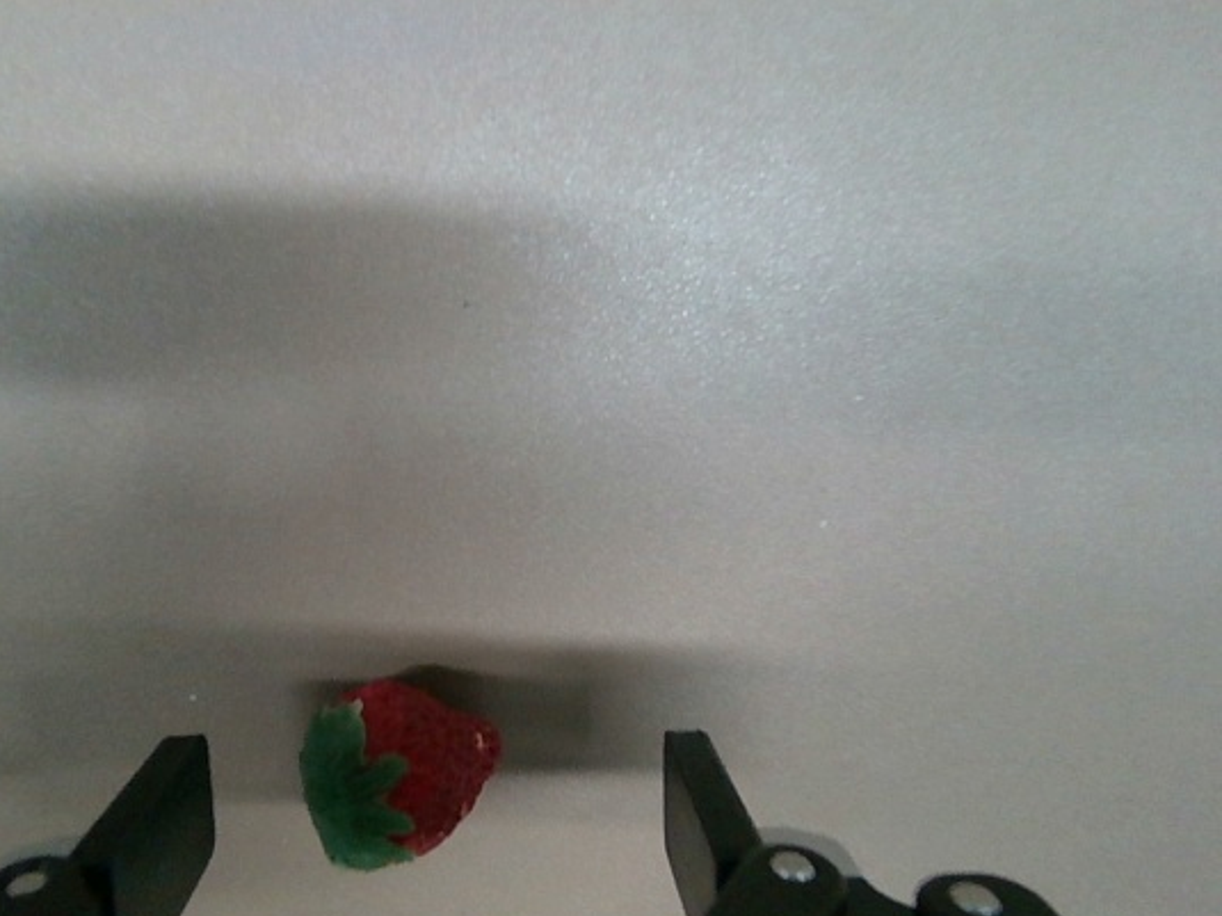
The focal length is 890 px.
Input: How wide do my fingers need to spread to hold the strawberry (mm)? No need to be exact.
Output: 32 millimeters
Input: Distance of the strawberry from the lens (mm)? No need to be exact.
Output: 155 millimeters
